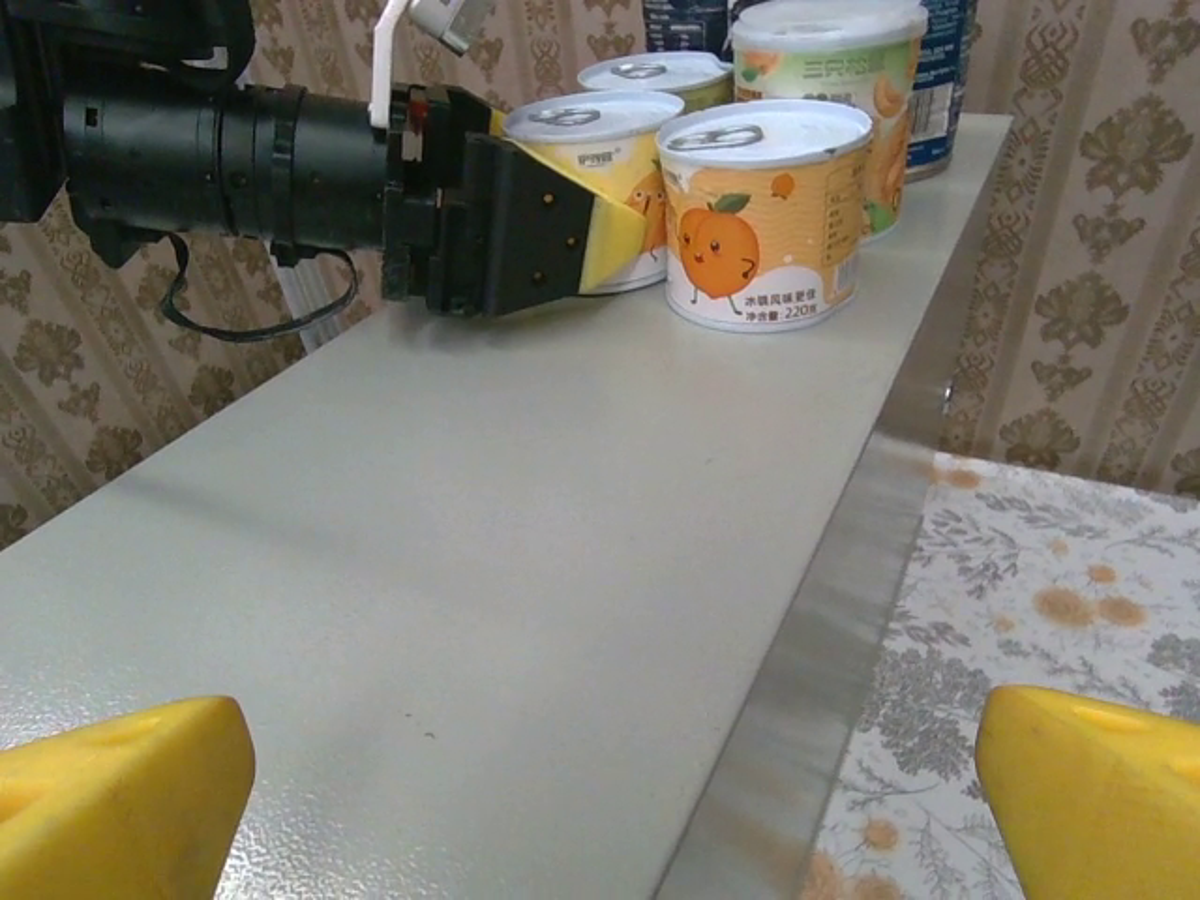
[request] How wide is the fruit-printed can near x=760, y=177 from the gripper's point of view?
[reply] The real width of the fruit-printed can near x=760, y=177 is roughly 6.5 centimeters.
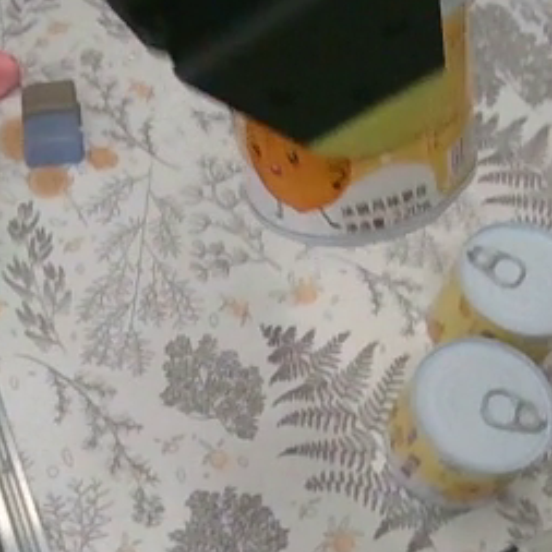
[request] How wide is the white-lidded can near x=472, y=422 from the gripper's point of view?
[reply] The real width of the white-lidded can near x=472, y=422 is roughly 9.3 centimeters.
